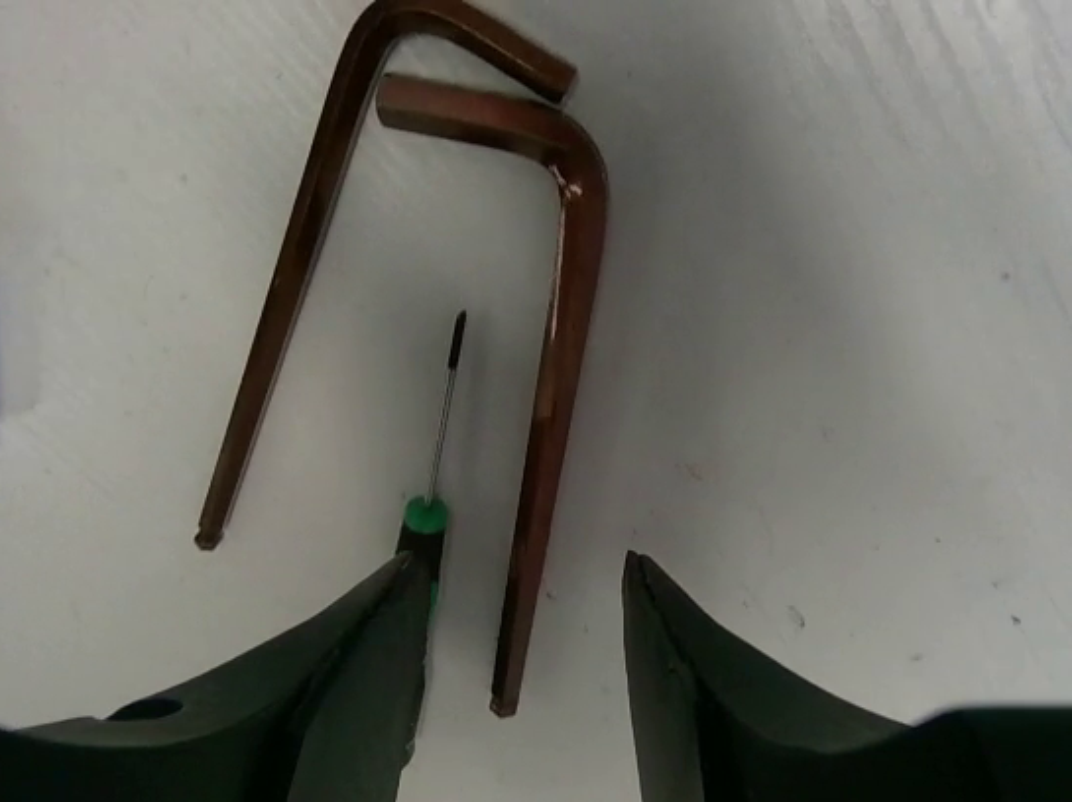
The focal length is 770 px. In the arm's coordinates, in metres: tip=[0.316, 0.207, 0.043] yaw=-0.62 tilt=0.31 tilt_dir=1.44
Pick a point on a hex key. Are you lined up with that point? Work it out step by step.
Hex key: at (502, 122)
Going straight down, the gripper lands at: (547, 491)
Gap right in the picture ≈ -0.006 m
Gap up in the picture ≈ 0.076 m
Picture right, in the arm's axes = (cos(yaw), sin(yaw)) = (cos(-0.62), sin(-0.62)) = (0.814, -0.581)
Picture up, in the arm's axes = (-sin(yaw), cos(yaw)) = (0.581, 0.814)
Move = gap right × picture right + gap up × picture up = -0.006 × (0.814, -0.581) + 0.076 × (0.581, 0.814) = (0.039, 0.065) m
Target = tip + move = (0.316, 0.207) + (0.039, 0.065) = (0.355, 0.272) m
Length of the move = √(0.039² + 0.065²) = 0.076 m
Lined up (within 0.02 m)? 0.076 ≥ 0.02, so no
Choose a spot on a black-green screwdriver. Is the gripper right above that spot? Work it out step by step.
Black-green screwdriver: at (423, 531)
Going straight down, the gripper lands at: (547, 491)
Gap right in the picture ≈ -0.028 m
Gap up in the picture ≈ -0.013 m
Picture right, in the arm's axes = (cos(yaw), sin(yaw)) = (cos(-0.62), sin(-0.62)) = (0.814, -0.581)
Picture up, in the arm's axes = (-sin(yaw), cos(yaw)) = (0.581, 0.814)
Move = gap right × picture right + gap up × picture up = -0.028 × (0.814, -0.581) + (-0.013) × (0.581, 0.814) = (-0.030, 0.006) m
Target = tip + move = (0.316, 0.207) + (-0.030, 0.006) = (0.286, 0.213) m
Length of the move = √((-0.030)² + 0.006²) = 0.031 m
Lined up (within 0.02 m)? 0.031 ≥ 0.02, so no
